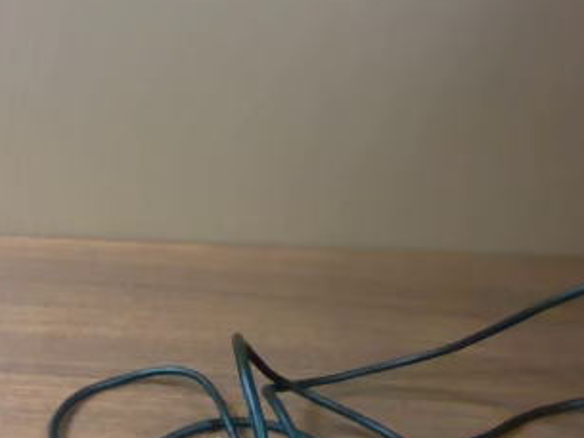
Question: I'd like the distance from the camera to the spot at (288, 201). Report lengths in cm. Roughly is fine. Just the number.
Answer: 63

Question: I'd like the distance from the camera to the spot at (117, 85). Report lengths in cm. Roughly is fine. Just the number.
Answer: 57

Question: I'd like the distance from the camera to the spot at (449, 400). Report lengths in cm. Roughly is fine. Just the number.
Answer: 43

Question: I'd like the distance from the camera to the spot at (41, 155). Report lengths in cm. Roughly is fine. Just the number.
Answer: 59

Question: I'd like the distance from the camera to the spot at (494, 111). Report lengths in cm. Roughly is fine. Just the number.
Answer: 62

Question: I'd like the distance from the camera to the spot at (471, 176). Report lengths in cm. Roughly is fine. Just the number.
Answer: 64

